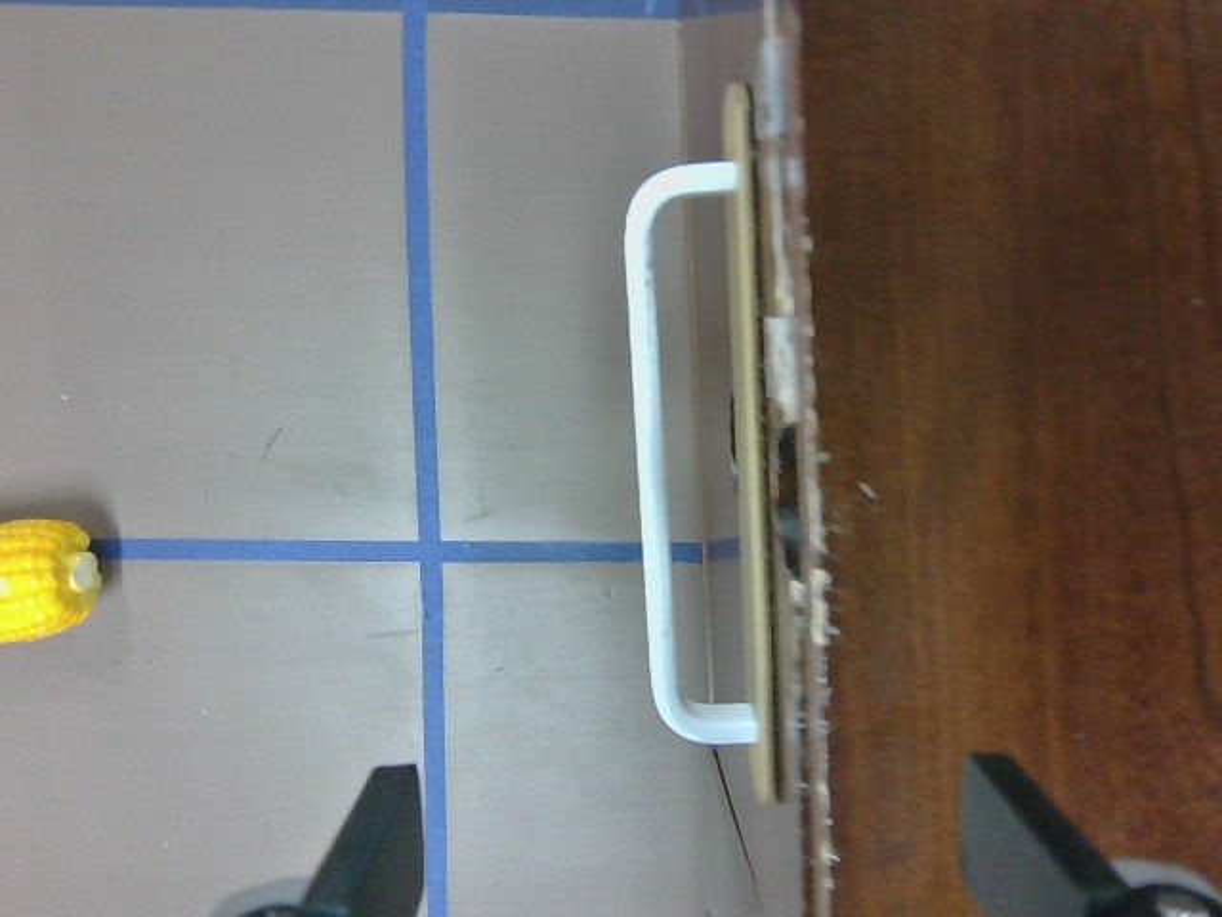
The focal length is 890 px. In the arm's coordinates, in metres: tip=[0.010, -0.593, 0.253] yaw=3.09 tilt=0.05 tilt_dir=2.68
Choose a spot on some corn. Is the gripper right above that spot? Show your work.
Corn: at (48, 568)
Where the gripper would land: (645, 610)
Gap right in the image ≈ -0.241 m
Gap up in the image ≈ -0.008 m, ignoring height (the point only appears above the landing spot because of the viewpoint)
Image right, in the arm's axes = (cos(yaw), sin(yaw)) = (cos(3.09), sin(3.09)) = (-0.999, 0.052)
Image up, in the arm's axes = (-sin(yaw), cos(yaw)) = (-0.052, -0.999)
Move = gap right * image right + gap up * image up = -0.241 * (-0.999, 0.052) + (-0.008) * (-0.052, -0.999) = (0.241, -0.005) m
New position = tip + move = (0.010, -0.593) + (0.241, -0.005) = (0.251, -0.598) m
Length of the move = sqrt(0.241^2 + (-0.005)^2) = 0.241 m
Lined up (within 0.02 m)? 0.241 >= 0.02, so no
